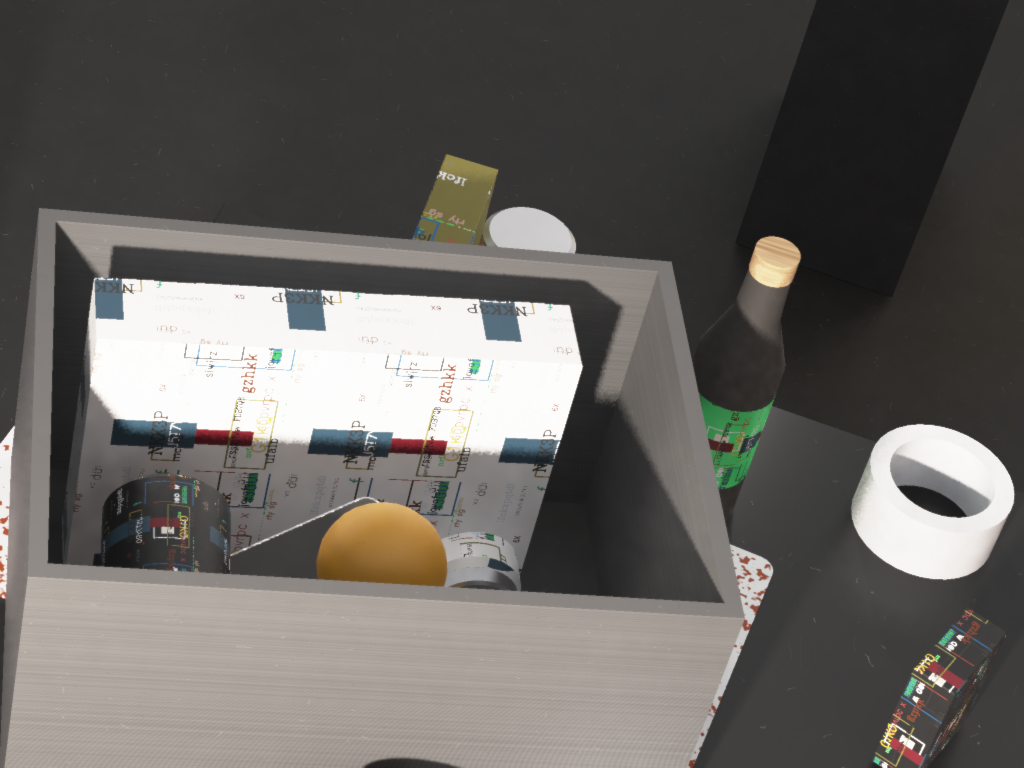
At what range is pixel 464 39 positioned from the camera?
12.059ft

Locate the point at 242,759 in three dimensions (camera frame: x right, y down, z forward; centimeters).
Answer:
(-15.6, 21.8, 164.1)

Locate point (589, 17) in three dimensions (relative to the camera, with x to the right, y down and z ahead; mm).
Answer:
(103, -488, 3766)

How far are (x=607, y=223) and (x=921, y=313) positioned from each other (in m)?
0.399

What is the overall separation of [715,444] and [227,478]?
348 millimetres

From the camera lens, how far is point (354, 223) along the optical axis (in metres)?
3.370

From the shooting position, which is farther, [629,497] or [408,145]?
[408,145]

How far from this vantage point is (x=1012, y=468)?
3.291 metres

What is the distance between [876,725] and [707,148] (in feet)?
6.003

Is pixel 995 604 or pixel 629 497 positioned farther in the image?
pixel 995 604

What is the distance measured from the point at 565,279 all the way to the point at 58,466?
14.26 inches

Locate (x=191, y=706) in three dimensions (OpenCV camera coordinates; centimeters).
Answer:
(-18.1, 18.3, 160.3)

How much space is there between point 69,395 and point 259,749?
311 millimetres

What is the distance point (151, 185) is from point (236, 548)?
160.7 cm

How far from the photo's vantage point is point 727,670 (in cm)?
186.5

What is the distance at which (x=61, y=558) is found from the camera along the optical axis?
5.957 feet

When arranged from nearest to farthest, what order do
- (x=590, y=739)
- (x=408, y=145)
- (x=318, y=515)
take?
(x=590, y=739)
(x=318, y=515)
(x=408, y=145)

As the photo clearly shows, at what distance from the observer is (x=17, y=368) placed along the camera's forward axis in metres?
3.085

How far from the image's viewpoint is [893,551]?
1.962 meters

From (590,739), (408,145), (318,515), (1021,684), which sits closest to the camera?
(590,739)

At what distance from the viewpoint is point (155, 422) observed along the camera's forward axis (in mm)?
1707

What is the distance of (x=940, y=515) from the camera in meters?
2.015

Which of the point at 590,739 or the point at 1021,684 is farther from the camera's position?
the point at 1021,684
